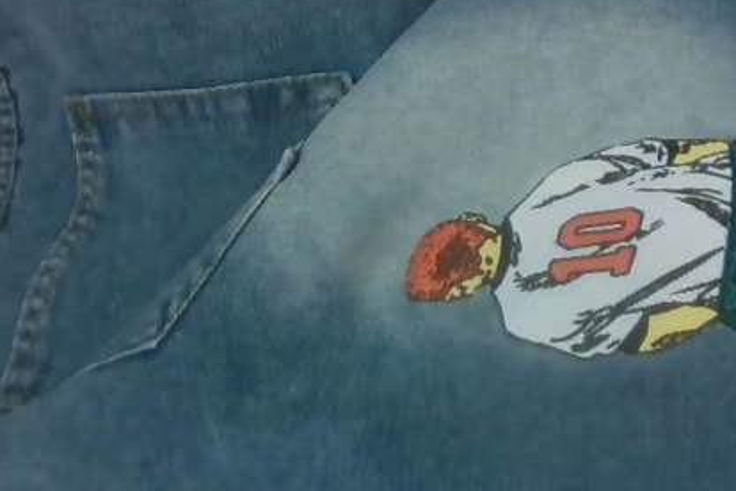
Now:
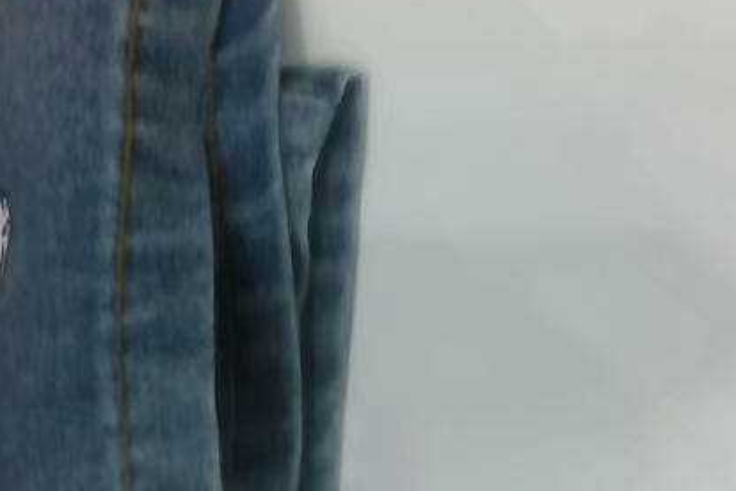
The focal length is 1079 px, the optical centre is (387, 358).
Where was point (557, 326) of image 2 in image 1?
out of view
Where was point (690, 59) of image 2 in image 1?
out of view
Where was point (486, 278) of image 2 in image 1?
out of view
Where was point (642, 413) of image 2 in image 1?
out of view
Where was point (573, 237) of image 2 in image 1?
out of view
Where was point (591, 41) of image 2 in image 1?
out of view
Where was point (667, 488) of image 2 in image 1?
out of view
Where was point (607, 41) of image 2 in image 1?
out of view
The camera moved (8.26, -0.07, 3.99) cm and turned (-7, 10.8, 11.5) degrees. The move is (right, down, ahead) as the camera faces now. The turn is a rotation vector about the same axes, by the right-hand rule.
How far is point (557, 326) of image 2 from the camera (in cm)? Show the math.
Match in image 1: out of view, so can't triangulate
Estimated depth ≈ 20.3 cm
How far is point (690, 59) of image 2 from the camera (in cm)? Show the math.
Match in image 1: out of view, so can't triangulate
Estimated depth ≈ 19.9 cm
